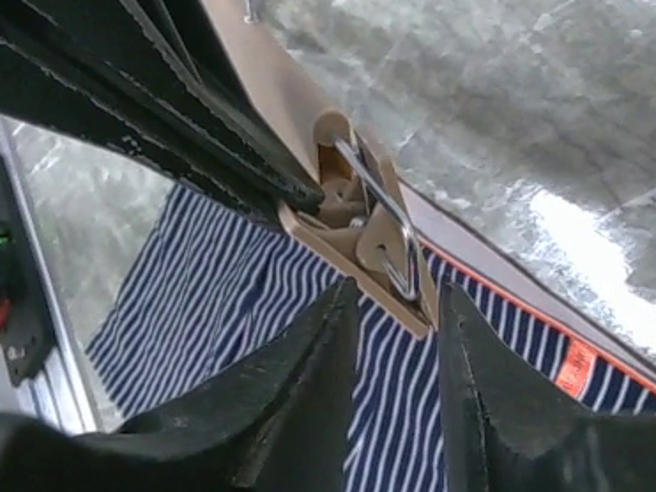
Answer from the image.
Distance, please: fingertips to the fabric located at x=216, y=284.
(A) 16.3 cm (B) 25.2 cm
(B) 25.2 cm
